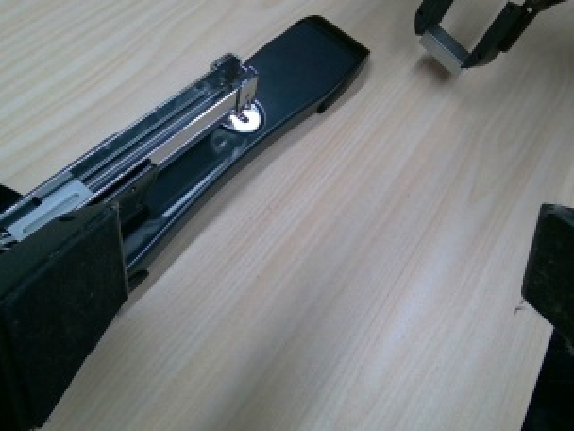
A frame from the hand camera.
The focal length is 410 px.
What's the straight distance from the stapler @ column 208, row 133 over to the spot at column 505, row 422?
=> Somewhere around 183 mm.
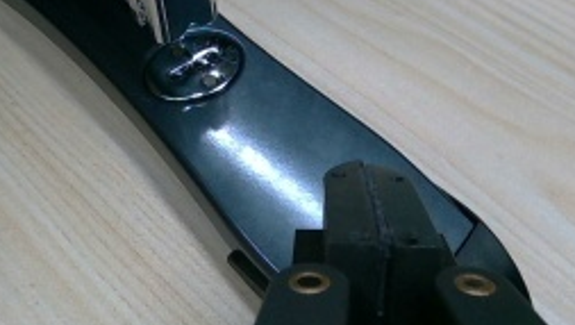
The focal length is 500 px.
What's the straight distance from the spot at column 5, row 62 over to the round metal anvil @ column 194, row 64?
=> Somewhere around 63 mm.
